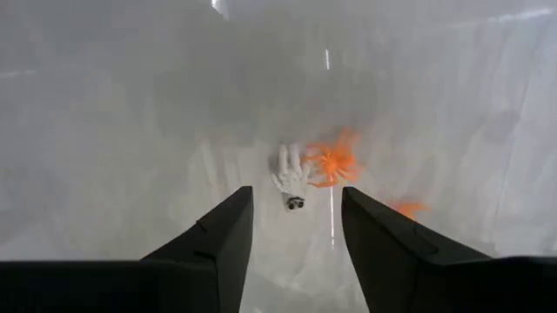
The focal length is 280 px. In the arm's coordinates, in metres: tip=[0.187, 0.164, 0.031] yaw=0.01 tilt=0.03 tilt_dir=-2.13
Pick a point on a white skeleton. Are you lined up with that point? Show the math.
White skeleton: at (290, 172)
Spot straight below the gripper: (299, 167)
Gap right in the picture ≈ -0.004 m
Gap up in the picture ≈ -0.003 m
Picture right, in the arm's axes = (cos(yaw), sin(yaw)) = (cos(0.01), sin(0.01)) = (1.000, 0.010)
Picture up, in the arm's axes = (-sin(yaw), cos(yaw)) = (-0.010, 1.000)
Move = gap right × picture right + gap up × picture up = -0.004 × (1.000, 0.010) + (-0.003) × (-0.010, 1.000) = (-0.004, -0.003) m
Goal = tip + move = (0.187, 0.164) + (-0.004, -0.003) = (0.183, 0.161) m
Distance to move = √((-0.004)² + (-0.003)²) = 0.005 m
Lined up (within 0.02 m)? 0.005 < 0.02, so yes
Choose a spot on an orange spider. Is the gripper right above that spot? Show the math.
Orange spider: at (331, 163)
Spot straight below the gripper: (299, 167)
Gap right in the picture ≈ 0.016 m
Gap up in the picture ≈ 0.001 m
Picture right, in the arm's axes = (cos(yaw), sin(yaw)) = (cos(0.01), sin(0.01)) = (1.000, 0.010)
Picture up, in the arm's axes = (-sin(yaw), cos(yaw)) = (-0.010, 1.000)
Move = gap right × picture right + gap up × picture up = 0.016 × (1.000, 0.010) + 0.001 × (-0.010, 1.000) = (0.016, 0.001) m
Goal = tip + move = (0.187, 0.164) + (0.016, 0.001) = (0.203, 0.165) m
Distance to move = √(0.016² + 0.001²) = 0.016 m
Lined up (within 0.02 m)? 0.016 < 0.02, so yes
